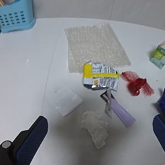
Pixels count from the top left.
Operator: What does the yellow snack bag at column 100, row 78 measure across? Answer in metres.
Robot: 0.091
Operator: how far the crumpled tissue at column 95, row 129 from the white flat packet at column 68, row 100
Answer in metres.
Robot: 0.094
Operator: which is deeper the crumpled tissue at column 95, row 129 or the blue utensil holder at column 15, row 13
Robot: blue utensil holder
